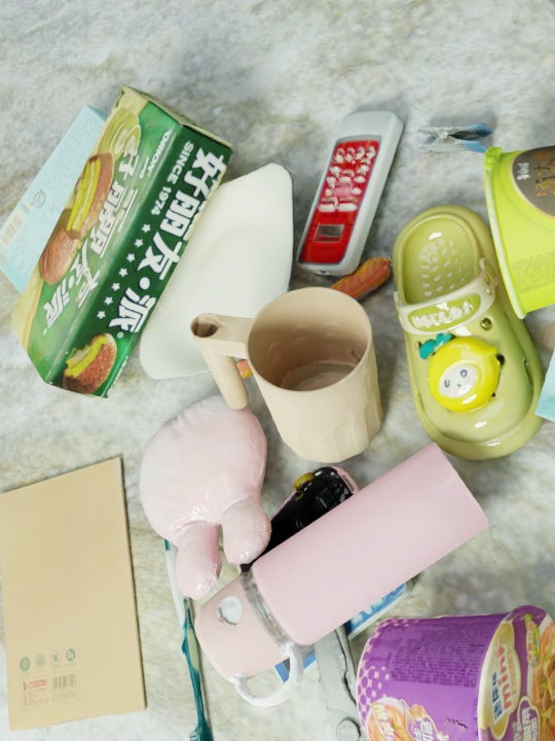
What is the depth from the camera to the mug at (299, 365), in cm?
65.7
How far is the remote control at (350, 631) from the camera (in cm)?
66.8
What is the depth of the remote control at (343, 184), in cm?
72.2
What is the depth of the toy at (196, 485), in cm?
71.4
